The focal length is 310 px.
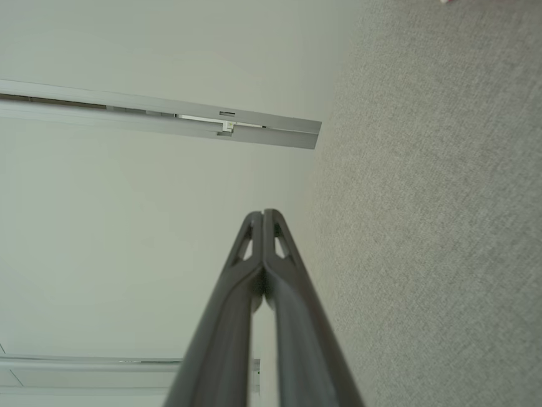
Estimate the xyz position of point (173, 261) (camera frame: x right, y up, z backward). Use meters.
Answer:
(-0.302, -0.181, -0.944)

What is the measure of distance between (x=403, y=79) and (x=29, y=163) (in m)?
0.845

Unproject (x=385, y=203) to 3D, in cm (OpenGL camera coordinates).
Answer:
(8.5, 0.0, -23.6)

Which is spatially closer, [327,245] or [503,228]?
[503,228]

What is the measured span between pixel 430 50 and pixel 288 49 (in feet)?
1.603

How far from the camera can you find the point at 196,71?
636 mm

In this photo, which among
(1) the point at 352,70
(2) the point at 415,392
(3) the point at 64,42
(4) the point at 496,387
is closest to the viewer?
(4) the point at 496,387

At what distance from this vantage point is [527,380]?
0.448 ft

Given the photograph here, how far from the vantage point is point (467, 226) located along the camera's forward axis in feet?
0.553

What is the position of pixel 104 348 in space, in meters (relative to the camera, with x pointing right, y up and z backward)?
(-0.646, -0.565, -1.162)

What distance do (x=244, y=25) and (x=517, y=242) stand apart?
2.004 feet

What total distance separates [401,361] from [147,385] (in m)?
1.387

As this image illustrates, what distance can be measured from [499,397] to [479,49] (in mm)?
175

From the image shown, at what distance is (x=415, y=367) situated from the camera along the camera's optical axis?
19.7 centimetres

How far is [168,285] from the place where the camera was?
3.281 feet

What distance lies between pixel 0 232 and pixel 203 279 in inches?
23.66

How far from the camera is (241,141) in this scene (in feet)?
2.441

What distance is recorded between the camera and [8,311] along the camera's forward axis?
0.995 metres

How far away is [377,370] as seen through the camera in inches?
9.11

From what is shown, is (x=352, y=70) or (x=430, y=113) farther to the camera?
(x=352, y=70)

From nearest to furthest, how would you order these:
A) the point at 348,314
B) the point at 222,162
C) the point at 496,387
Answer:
the point at 496,387
the point at 348,314
the point at 222,162

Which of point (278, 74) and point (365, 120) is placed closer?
point (365, 120)

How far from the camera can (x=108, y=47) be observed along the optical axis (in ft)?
1.935
